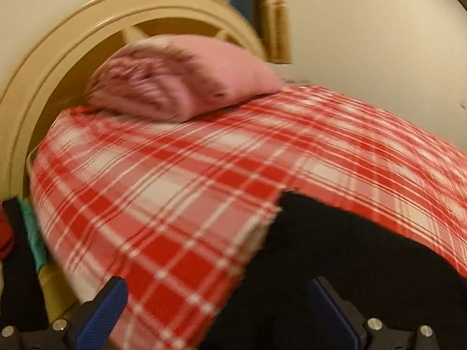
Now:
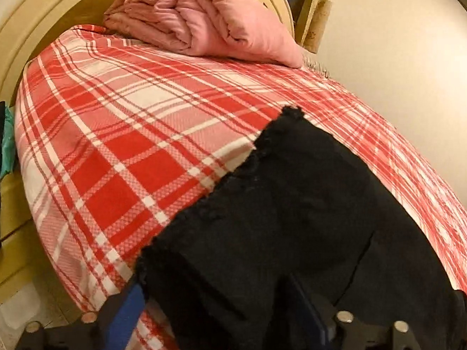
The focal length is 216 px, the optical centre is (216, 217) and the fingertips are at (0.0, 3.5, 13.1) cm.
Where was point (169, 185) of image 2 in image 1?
[206, 279]
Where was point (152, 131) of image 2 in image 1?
[176, 231]
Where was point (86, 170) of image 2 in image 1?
[133, 279]
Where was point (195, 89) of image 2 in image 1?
[199, 169]
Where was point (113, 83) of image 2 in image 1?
[123, 180]
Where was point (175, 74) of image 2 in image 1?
[175, 156]
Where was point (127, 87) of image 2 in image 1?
[138, 183]
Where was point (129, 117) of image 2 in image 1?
[151, 220]
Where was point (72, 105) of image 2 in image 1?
[94, 212]
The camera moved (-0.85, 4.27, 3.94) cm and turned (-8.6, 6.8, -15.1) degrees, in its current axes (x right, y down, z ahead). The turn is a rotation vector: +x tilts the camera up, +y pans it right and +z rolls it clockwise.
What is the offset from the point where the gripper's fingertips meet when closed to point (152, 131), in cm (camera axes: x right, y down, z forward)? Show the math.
In image 1: (176, 231)
Lens distortion: too large to triangulate
Depth by eye ≈ 17.1 cm
Right of the camera ≈ -5.5 cm
Down from the camera ≈ -7.4 cm
From the fingertips = (right, down, depth) - fingertips = (-5.5, -7.4, 17.1) - (0.0, 3.5, 13.1) = (-5.5, -10.9, 4.0) cm
Between the fingers? no
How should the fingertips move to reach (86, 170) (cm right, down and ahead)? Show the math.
In image 1: (133, 279)
Lens distortion: too large to triangulate
Depth by eye ≈ 14.3 cm
Right of the camera ≈ -10.1 cm
Down from the camera ≈ -3.6 cm
From the fingertips = (right, down, depth) - fingertips = (-10.1, -3.6, 14.3) - (0.0, 3.5, 13.1) = (-10.1, -7.1, 1.2) cm
Between the fingers? no
